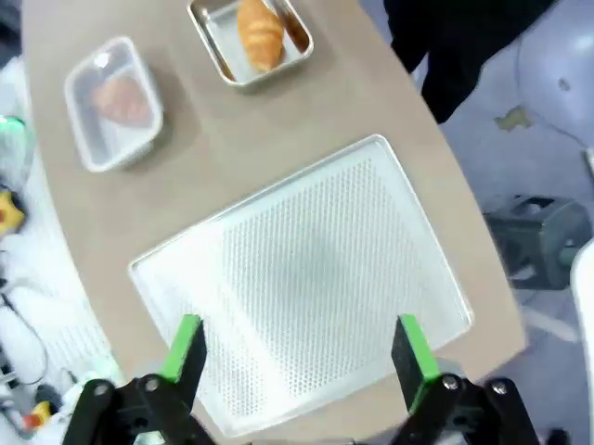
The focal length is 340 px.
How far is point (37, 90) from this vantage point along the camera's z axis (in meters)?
0.468

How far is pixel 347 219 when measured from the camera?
439 mm

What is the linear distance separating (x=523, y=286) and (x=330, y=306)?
105.2cm

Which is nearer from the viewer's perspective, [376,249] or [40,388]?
[376,249]

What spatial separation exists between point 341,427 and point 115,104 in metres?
0.581

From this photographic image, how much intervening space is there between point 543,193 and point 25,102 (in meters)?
1.981

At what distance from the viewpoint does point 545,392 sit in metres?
1.260

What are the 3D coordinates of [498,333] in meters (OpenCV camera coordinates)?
(0.305, 0.158, 0.428)

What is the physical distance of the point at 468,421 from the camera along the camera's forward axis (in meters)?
0.080

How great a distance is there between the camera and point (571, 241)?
0.856 meters

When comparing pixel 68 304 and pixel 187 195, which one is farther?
pixel 68 304

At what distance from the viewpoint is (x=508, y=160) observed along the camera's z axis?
1291 mm

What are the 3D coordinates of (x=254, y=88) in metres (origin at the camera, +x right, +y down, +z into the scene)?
(-0.059, -0.194, 0.435)

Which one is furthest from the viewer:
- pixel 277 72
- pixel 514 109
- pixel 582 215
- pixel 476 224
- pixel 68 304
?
pixel 514 109

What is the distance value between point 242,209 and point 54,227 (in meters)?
0.498

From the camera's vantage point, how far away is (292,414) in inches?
17.17

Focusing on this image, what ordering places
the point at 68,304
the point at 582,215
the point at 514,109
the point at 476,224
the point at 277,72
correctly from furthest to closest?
the point at 514,109
the point at 582,215
the point at 68,304
the point at 476,224
the point at 277,72

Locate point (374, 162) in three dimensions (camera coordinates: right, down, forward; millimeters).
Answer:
(103, -89, 437)

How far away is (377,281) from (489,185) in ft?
3.797

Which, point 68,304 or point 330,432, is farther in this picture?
point 68,304

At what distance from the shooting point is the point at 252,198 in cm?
43.7

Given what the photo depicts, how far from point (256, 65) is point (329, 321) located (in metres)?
0.349

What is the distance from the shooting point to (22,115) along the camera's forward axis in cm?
61.4
